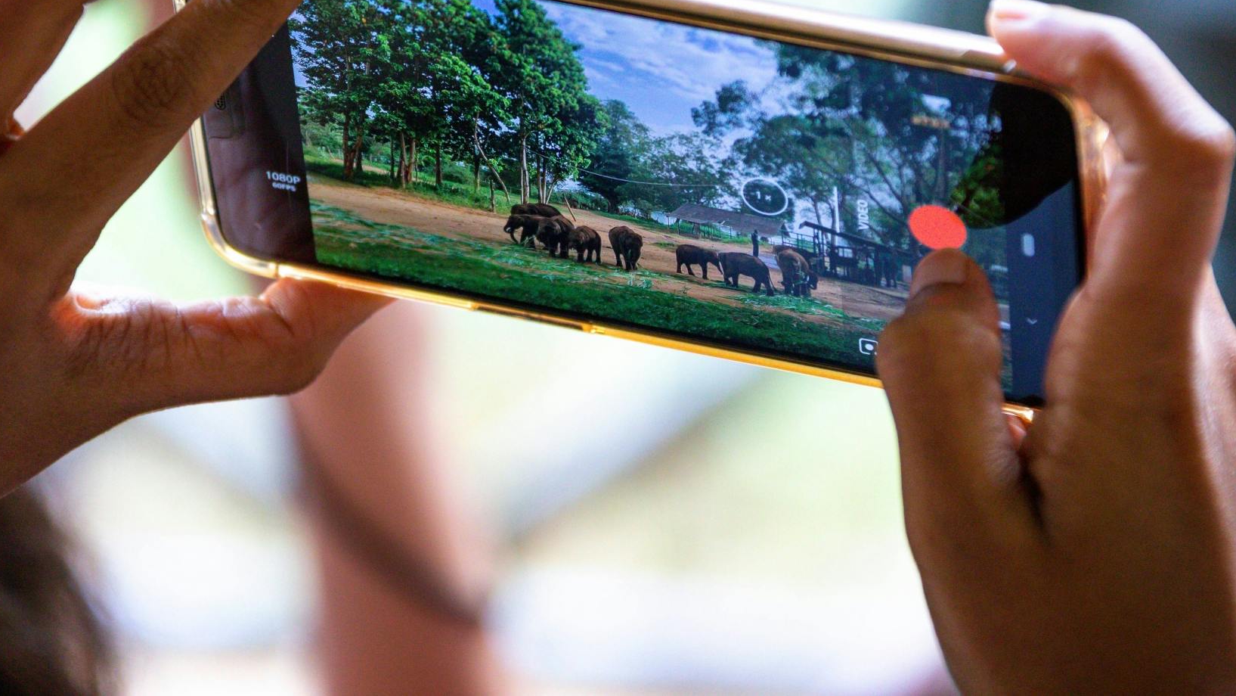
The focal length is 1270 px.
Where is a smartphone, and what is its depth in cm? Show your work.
Pixel: (636, 159)
Endpoints: (213, 106), (1090, 212)
Size in the image = √((1090 − 213)² + (212 − 106)²) = 883 px
Physical size ≈ 15.1 cm
Distance = focal length × physical size ÷ size in the image = 1270 × 15.1 ÷ 883 = 21.7 cm
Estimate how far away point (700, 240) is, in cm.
22.1
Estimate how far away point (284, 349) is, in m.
0.223
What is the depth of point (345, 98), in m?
0.221
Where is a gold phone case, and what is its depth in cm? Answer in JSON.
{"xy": [642, 4], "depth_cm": 20.6}
